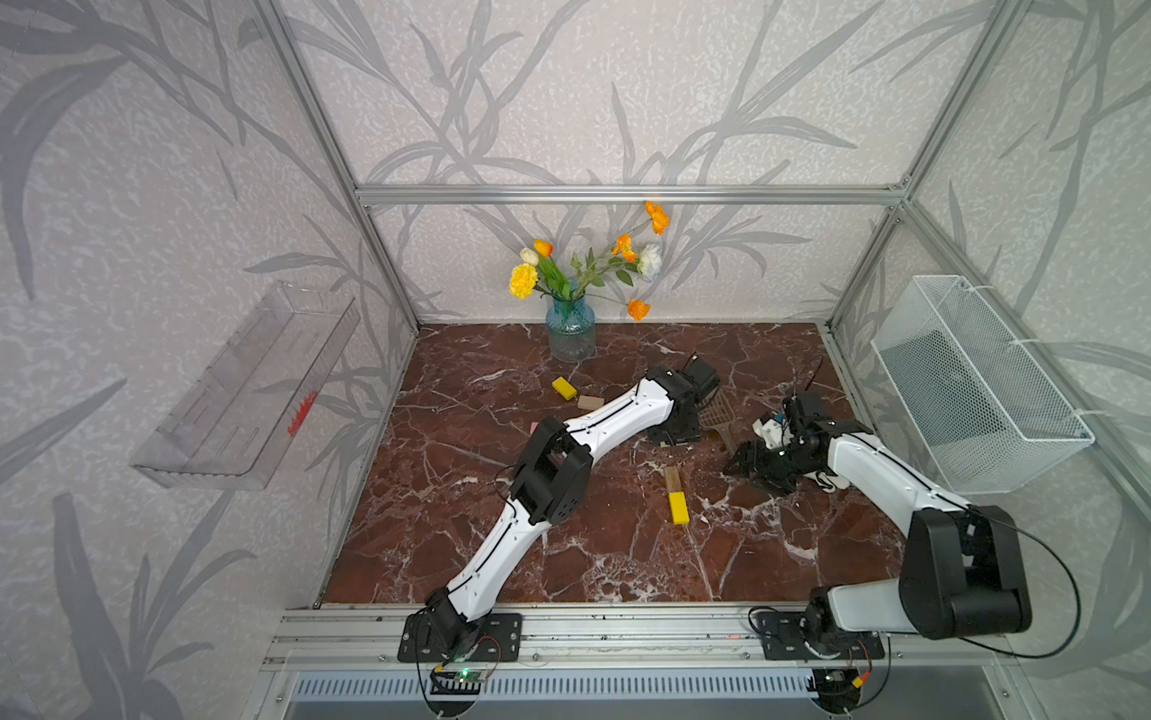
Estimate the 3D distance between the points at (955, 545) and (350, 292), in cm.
113.2
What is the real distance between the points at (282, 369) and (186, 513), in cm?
26.3
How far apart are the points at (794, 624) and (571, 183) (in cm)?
95.4
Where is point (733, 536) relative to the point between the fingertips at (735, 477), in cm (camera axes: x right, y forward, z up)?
-0.5, -0.4, -11.4
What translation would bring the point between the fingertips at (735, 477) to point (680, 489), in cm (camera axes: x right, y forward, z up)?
-10.2, 4.0, -3.5
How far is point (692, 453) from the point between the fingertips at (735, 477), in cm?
13.1
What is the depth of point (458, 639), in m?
0.65
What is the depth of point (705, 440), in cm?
100.2
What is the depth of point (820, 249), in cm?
110.3
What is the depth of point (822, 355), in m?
1.17
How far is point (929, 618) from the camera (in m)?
0.44
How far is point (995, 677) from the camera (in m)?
0.72
